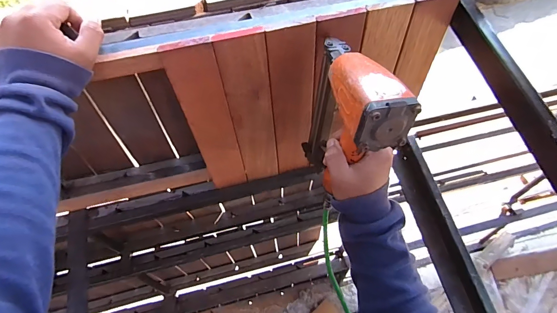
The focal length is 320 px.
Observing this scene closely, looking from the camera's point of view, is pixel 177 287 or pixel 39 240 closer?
pixel 39 240

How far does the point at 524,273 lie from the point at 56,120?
174.1 centimetres

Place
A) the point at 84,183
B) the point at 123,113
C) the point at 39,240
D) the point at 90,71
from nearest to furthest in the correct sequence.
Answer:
the point at 39,240, the point at 90,71, the point at 123,113, the point at 84,183

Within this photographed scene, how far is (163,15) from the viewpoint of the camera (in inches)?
16.92

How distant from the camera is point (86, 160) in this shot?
0.602 meters

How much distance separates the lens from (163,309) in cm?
109.9

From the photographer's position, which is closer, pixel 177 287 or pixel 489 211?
pixel 177 287

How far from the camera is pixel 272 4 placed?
0.437 m

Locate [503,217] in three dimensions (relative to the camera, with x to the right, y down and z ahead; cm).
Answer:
(86.5, 23.4, 123.4)

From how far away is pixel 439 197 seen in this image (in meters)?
0.601

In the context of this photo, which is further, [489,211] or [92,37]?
[489,211]

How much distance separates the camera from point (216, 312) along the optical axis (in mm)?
1321

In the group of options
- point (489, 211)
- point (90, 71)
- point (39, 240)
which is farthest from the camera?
point (489, 211)

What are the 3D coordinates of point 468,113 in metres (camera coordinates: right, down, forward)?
(0.384, -0.087, 0.648)

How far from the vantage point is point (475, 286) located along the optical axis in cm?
53.8

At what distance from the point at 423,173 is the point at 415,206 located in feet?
0.218

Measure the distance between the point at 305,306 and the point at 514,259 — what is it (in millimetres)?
931

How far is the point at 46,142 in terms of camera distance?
0.321m

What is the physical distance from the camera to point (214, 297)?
3.682 feet

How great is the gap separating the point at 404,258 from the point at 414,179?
291 millimetres

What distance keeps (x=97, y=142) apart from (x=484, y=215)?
1.335 metres

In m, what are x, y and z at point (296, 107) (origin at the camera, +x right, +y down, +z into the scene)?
(0.029, -0.079, 0.517)

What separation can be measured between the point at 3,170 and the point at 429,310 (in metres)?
0.486
